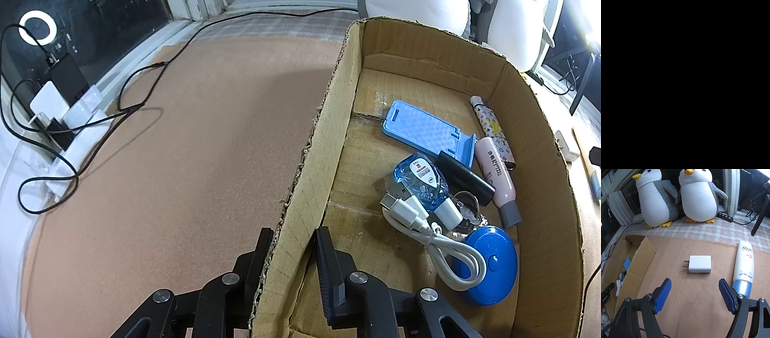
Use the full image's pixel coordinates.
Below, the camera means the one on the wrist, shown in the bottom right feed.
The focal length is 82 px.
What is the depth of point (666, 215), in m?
0.260
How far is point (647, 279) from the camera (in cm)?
19.2
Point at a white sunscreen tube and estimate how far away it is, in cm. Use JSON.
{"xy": [743, 266], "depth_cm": 14.4}
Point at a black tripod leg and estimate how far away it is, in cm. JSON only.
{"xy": [759, 219], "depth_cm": 17.3}
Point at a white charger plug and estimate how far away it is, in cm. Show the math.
Pixel: (699, 264)
Endpoints: (688, 264), (711, 264)
Size in the image = 711 - 688 = 23 px
True size ~ 4.8 cm
Depth = focal length * true size / size in the image = 82 * 4.8 / 23 = 17.1 cm
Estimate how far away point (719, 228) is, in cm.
24.9
